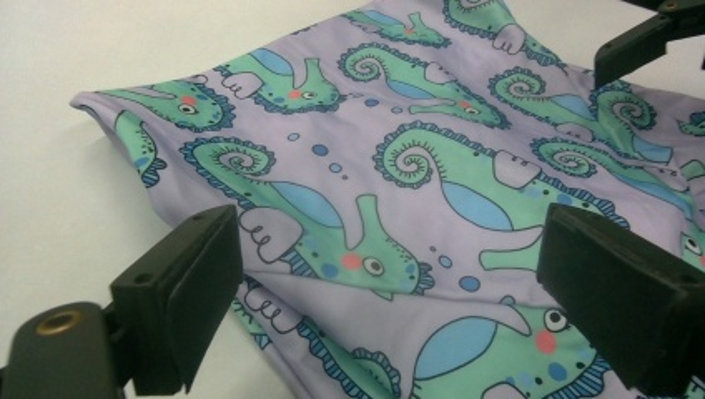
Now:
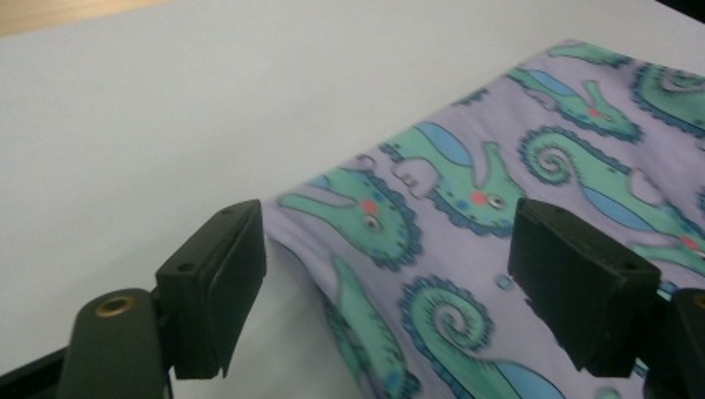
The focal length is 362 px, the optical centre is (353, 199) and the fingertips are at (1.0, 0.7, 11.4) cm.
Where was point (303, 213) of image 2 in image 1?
[118, 97]
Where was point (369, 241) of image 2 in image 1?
[179, 117]
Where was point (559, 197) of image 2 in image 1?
[365, 87]
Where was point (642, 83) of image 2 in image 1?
[449, 7]
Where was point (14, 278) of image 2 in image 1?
out of view
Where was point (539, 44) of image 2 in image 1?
out of view
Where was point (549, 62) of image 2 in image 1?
[382, 4]
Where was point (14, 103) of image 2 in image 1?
out of view
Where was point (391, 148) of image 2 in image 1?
[223, 68]
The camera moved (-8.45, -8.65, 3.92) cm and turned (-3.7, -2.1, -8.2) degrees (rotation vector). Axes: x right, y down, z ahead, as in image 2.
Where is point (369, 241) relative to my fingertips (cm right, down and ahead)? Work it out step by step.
In image 1: (179, 117)
Lens distortion: small
With the camera's turn undone = (179, 117) rotated by (3.7, 2.1, 8.2) degrees = (207, 70)
Disparity in y = 70 − 241 = -171 px
Pixels from centre = 70 − 199 = -129 px
Depth = (focal length × move down − pixels from centre × move ahead) ÷ disparity = (362 × (-8.65) − (-129) × 3.92) ÷ (-171) = (-3131.3 − (-505.68)) ÷ (-171) = -2625.62 ÷ (-171) = 15.4 cm
Right of the camera = (x − centre x) × depth ÷ focal length = (369 − 353) × 15.4 ÷ 362 = 0.7 cm
Down from the camera = (y − centre y) × depth ÷ focal length = (241 − 199) × 15.4 ÷ 362 = 1.8 cm
Offset = (right, down, depth) − fingertips = (0.7, 1.8, 15.4) − (1.0, 0.7, 11.4) = (-0.3, 1.1, 4.0) cm
Between the fingers? no
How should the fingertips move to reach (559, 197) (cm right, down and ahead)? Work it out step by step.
In image 1: (365, 87)
Lens distortion: small
With the camera's turn undone = (365, 87) rotated by (3.7, 2.1, 8.2) degrees = (397, 64)
Disparity in x = 397 − 559 = -162 px
Pixels from centre = 397 − 353 = 44 px
Depth = (focal length × move right − pixels from centre × move ahead) ÷ disparity = (362 × (-8.45) − 44 × 3.92) ÷ (-162) = (-3058.9 − 172.48) ÷ (-162) = -3231.38 ÷ (-162) = 19.9 cm
Right of the camera = (x − centre x) × depth ÷ focal length = (559 − 353) × 19.9 ÷ 362 = 11.3 cm
Down from the camera = (y − centre y) × depth ÷ focal length = (197 − 199) × 19.9 ÷ 362 = -0.1 cm
Offset = (right, down, depth) − fingertips = (11.3, -0.1, 19.9) − (1.0, 0.7, 11.4) = (10.3, -0.8, 8.5) cm
Between the fingers? no
